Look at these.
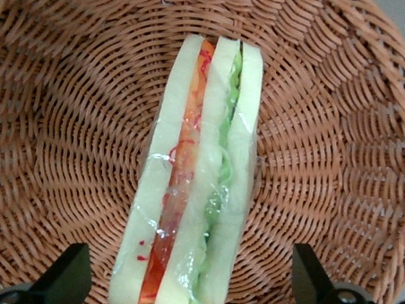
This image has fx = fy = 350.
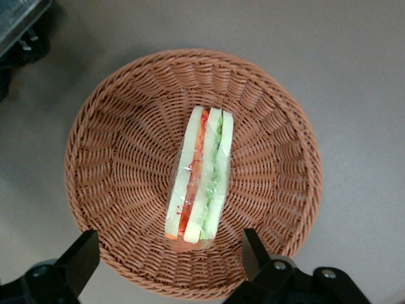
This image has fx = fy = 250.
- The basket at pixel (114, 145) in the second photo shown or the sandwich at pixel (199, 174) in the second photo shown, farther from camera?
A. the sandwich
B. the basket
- B.
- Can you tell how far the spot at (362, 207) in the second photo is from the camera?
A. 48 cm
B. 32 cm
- B.
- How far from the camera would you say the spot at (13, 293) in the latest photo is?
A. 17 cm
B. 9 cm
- B.
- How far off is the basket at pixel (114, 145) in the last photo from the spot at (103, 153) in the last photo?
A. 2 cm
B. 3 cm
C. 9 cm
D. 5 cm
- A.
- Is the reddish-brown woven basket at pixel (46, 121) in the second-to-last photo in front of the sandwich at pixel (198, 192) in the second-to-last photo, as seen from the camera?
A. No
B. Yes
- A.
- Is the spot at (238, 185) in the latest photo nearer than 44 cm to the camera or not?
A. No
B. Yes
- B.
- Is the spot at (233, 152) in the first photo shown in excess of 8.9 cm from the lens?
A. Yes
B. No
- A.
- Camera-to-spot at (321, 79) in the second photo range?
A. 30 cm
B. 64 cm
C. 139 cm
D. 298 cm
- A.
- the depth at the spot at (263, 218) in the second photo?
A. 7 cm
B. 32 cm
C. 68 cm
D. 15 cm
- B.
